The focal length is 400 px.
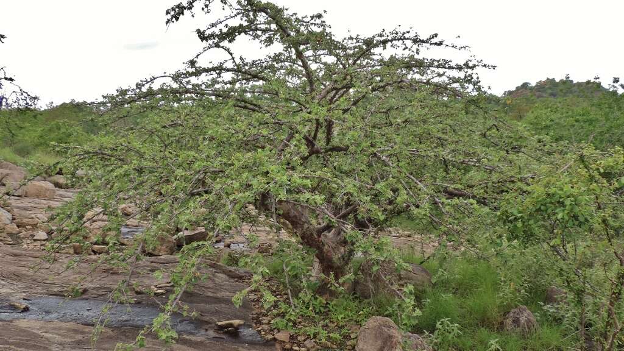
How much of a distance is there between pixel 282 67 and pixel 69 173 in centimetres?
327

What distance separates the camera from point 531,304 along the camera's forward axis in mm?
5535

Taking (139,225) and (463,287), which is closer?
(463,287)

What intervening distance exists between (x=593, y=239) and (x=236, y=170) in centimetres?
388

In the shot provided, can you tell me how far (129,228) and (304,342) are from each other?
780 cm

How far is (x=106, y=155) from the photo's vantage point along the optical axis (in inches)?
165

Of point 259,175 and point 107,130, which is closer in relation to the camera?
point 259,175

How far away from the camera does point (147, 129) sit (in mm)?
5223

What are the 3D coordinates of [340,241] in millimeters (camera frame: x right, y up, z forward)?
(441, -1029, 6262)

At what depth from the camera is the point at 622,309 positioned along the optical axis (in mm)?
4441

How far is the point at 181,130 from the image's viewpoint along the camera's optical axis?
17.4 feet

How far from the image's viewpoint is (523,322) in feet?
15.8

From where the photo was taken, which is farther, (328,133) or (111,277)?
(111,277)

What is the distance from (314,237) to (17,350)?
3.38 metres

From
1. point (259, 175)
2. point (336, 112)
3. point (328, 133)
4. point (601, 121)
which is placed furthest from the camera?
point (601, 121)

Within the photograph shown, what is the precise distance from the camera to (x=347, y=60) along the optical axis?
17.3 ft

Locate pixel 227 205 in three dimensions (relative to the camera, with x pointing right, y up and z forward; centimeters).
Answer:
(-66, -23, 316)

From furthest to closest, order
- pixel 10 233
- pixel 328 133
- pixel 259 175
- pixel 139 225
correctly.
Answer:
pixel 139 225, pixel 10 233, pixel 328 133, pixel 259 175

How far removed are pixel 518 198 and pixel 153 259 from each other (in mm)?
6555

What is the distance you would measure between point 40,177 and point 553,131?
1909 cm

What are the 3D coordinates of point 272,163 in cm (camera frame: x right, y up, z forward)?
(-36, 11, 366)

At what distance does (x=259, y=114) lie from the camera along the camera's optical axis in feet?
14.8

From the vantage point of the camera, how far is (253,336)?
517 cm
